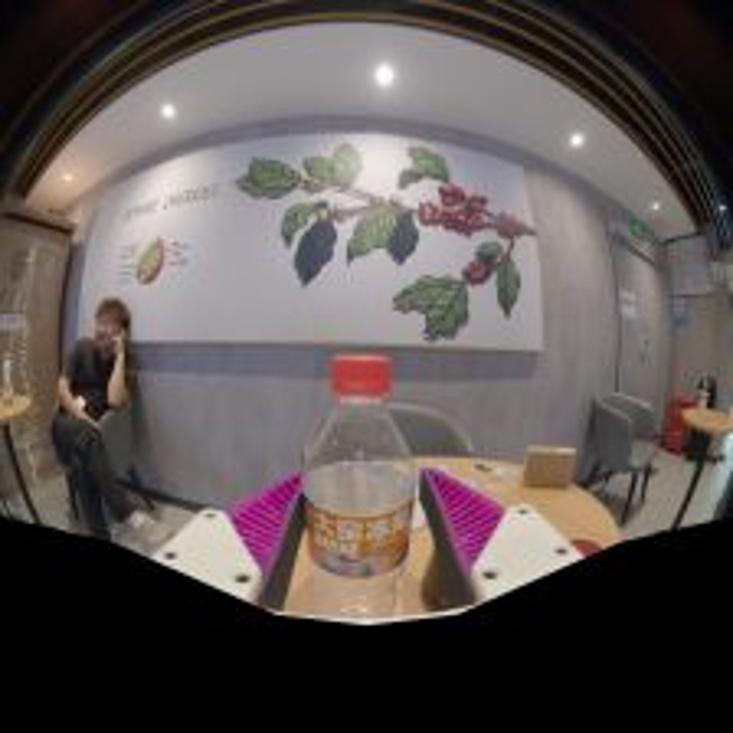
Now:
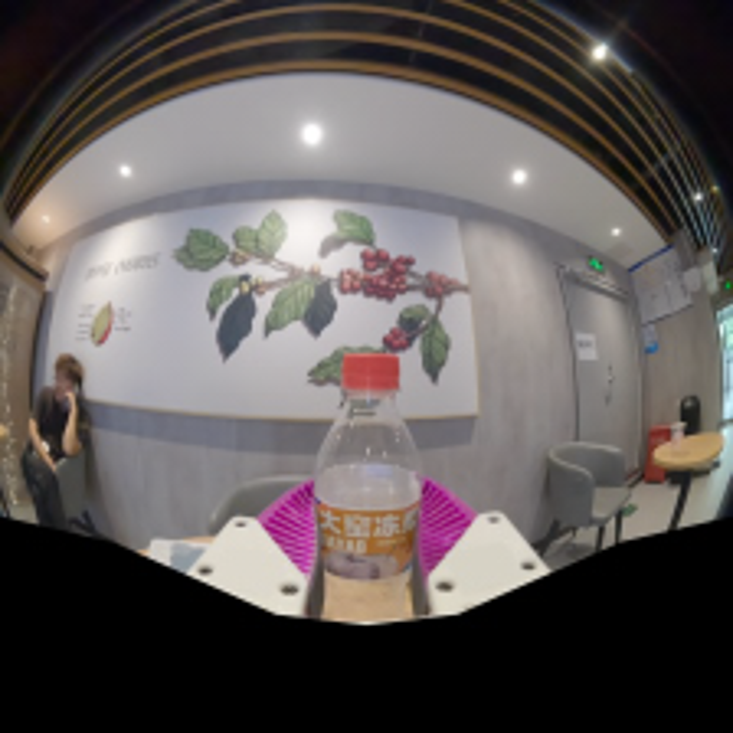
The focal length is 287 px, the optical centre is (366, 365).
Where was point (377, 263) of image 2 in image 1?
[455, 199]
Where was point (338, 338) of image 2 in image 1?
[421, 267]
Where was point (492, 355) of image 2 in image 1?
[554, 297]
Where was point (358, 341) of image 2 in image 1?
[440, 272]
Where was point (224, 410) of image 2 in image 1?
[304, 338]
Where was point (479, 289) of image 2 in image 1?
[543, 235]
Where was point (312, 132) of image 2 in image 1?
[385, 74]
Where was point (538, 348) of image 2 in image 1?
[590, 297]
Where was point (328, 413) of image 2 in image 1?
[414, 340]
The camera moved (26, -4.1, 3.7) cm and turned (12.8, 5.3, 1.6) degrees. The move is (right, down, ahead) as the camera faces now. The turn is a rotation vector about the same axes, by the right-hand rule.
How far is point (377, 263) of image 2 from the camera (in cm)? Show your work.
Same point in image 1: (455, 199)
Lens distortion: too large to triangulate
Estimated depth ~ 144.2 cm
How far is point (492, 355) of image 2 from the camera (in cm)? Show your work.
Same point in image 1: (554, 297)
Lens distortion: too large to triangulate
Estimated depth ~ 152.6 cm
